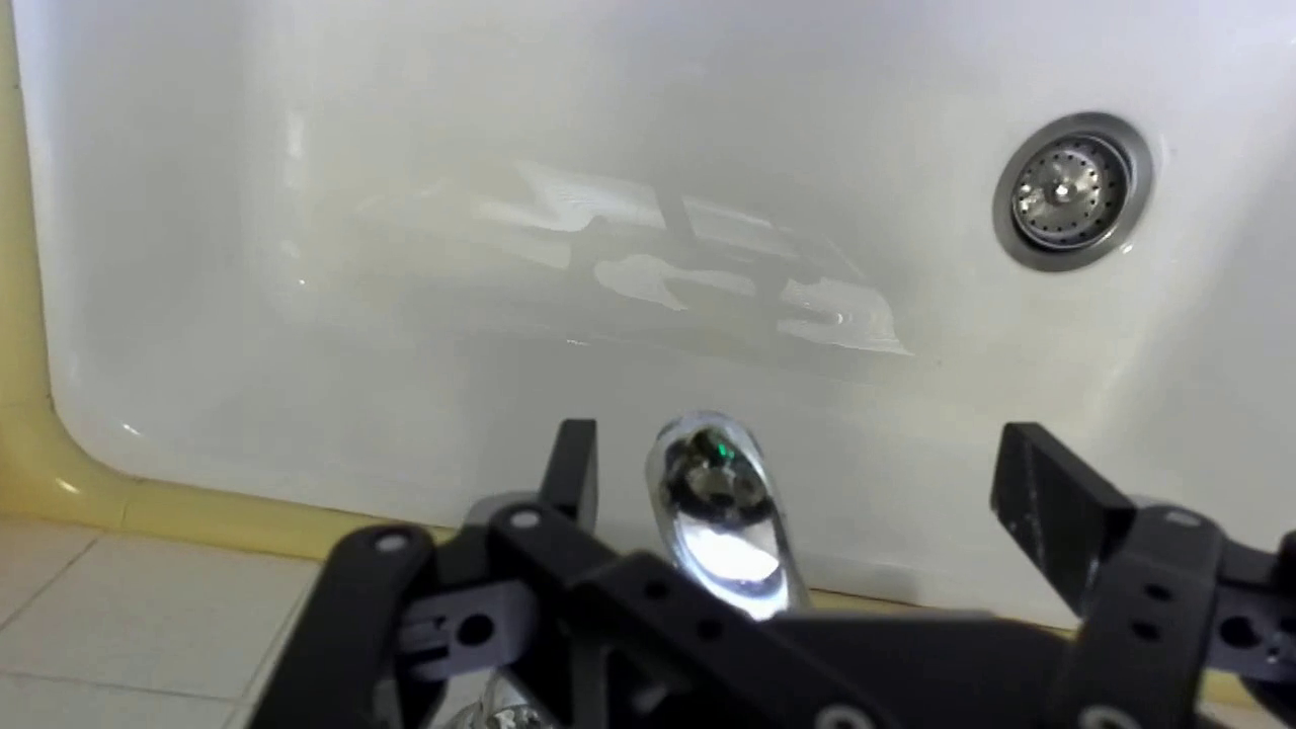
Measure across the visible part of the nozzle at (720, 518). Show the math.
Real size: about 2.7 cm
Endpoints: (662, 537), (777, 500)
Size in pixels = sqrt((777 - 662)^2 + (537 - 500)^2) = 121 px
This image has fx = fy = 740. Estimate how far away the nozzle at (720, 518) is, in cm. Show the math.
Distance from the camera = focal length * real size / size in pixels = 740 * 2.7 / 121 = 16.5 cm
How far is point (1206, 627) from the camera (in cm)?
8.6
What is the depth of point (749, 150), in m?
0.499
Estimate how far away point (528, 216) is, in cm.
50.9
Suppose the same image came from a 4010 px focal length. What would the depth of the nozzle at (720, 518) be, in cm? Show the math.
Distance from the camera = focal length * real size / size in pixels = 4010 * 2.7 / 121 = 89.5 cm
